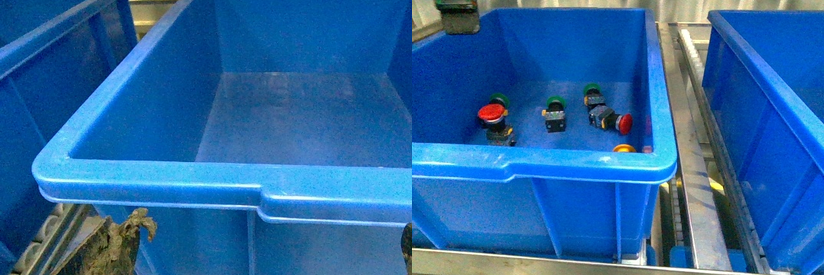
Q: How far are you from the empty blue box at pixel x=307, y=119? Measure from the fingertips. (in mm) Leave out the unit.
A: 396
